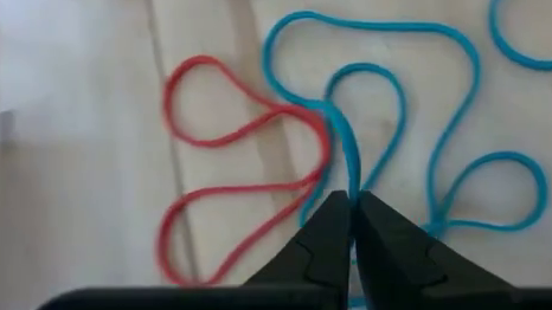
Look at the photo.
Q1. What's the straight distance from the surface at column 51, row 121 over to the surface at column 25, row 198?
A1. 3.4 cm.

Q2. What's the straight distance from the surface at column 319, row 160 over to the surface at column 482, row 59?
A2. 6.4 cm.

Q3. I wonder if the surface at column 25, row 198 is further away from the camera than the surface at column 301, row 103. (Y/N)
A3. Y.

Q4. Which of the surface at column 51, row 121 and the surface at column 482, row 59 is at the front, depth-wise?
A4. The surface at column 482, row 59.

Q5. Please compare the surface at column 316, row 76 and the surface at column 142, row 121 and say which is nearer to the camera.
A5. The surface at column 316, row 76.

Q6. How distant is the surface at column 316, row 76 from the surface at column 142, row 121?
A6. 7.4 cm.

Q7. What's the distance from my viewpoint to the surface at column 319, row 160?
A7. 13.2 cm.

